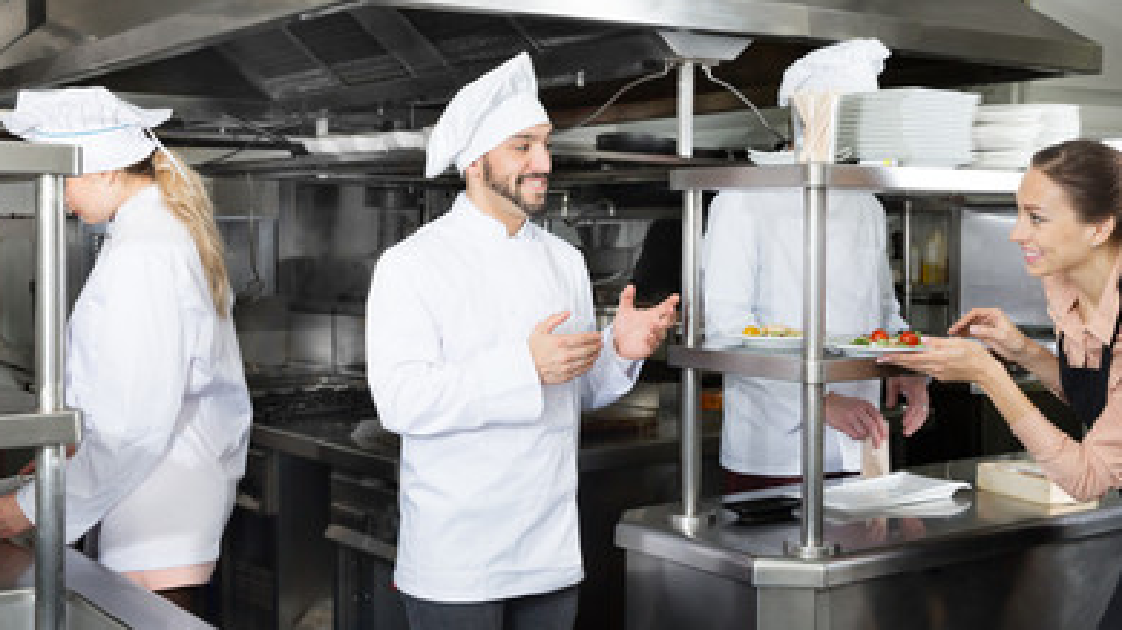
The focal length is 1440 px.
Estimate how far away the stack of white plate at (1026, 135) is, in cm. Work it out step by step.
Endpoints: (972, 135), (1080, 134)
Real size ~ 21.8 cm
Size in pixels = sqrt((1080 - 972)**2 + (135 - 134)**2) = 108 px
Depth = focal length * real size / size in pixels = 1440 * 21.8 / 108 = 290.7 cm
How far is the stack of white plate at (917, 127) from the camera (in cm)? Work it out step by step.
Endpoints: (836, 122), (973, 131)
Real size ~ 26.1 cm
Size in pixels = sqrt((973 - 836)**2 + (131 - 122)**2) = 137 px
Depth = focal length * real size / size in pixels = 1440 * 26.1 / 137 = 274.3 cm
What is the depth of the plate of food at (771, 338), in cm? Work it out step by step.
Endpoints: (741, 336), (802, 337)
Real size ~ 12.0 cm
Size in pixels = sqrt((802 - 741)**2 + (337 - 336)**2) = 61 px
Depth = focal length * real size / size in pixels = 1440 * 12.0 / 61 = 283.3 cm
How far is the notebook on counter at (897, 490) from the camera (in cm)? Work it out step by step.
Endpoints: (823, 495), (971, 488)
Real size ~ 31.5 cm
Size in pixels = sqrt((971 - 823)**2 + (495 - 488)**2) = 148 px
Depth = focal length * real size / size in pixels = 1440 * 31.5 / 148 = 306.5 cm
